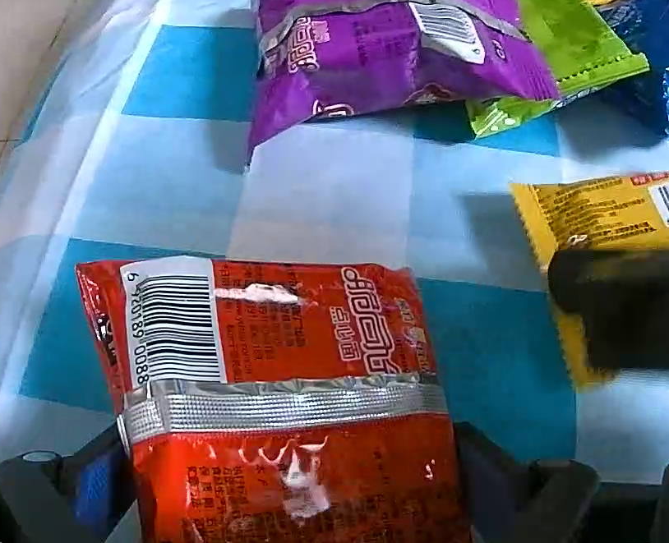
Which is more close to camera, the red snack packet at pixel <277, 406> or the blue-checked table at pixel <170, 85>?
the red snack packet
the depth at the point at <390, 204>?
19.8 cm
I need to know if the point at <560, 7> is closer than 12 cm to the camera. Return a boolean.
false
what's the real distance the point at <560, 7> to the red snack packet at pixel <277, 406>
18.3 cm
